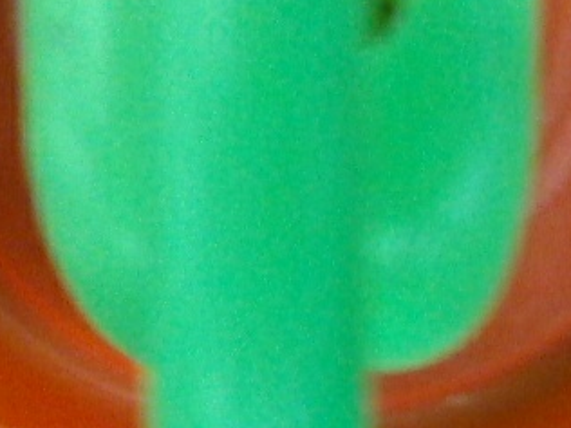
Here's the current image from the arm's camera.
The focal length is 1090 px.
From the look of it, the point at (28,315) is 20 cm from the camera.
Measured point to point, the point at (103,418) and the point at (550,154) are 9 cm apart.
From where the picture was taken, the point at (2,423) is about 19 cm away.
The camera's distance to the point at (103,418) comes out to 19 cm.
